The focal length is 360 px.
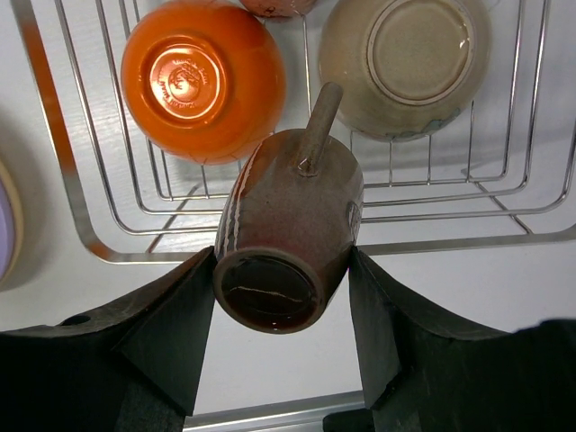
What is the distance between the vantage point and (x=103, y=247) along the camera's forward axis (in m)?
0.23

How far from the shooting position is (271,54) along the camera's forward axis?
0.774ft

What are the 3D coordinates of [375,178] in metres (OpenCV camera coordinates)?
(0.070, -0.031, 0.307)

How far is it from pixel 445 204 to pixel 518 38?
0.14m

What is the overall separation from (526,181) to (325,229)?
10.01 inches

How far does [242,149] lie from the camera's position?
254 millimetres

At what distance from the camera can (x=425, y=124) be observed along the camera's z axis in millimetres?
220

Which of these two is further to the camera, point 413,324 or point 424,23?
point 424,23

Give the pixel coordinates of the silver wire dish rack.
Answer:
(82,217)

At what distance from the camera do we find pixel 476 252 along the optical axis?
324 millimetres

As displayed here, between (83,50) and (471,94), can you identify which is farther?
(83,50)

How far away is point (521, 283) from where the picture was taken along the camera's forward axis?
1.088ft

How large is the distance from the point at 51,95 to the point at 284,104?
161 millimetres

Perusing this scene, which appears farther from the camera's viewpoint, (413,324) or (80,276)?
(80,276)

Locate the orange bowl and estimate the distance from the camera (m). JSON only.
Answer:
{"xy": [202, 76], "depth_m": 0.209}

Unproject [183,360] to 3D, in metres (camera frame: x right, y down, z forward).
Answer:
(-0.033, 0.043, 0.103)

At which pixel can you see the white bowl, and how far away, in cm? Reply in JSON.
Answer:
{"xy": [405, 63], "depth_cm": 19.8}

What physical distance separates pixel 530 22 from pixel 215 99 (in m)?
0.24

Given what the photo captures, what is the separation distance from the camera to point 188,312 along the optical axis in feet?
0.35

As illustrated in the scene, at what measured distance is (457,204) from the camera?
12.25 inches

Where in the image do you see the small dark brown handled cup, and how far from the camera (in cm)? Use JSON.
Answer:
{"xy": [288, 234], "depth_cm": 12.1}
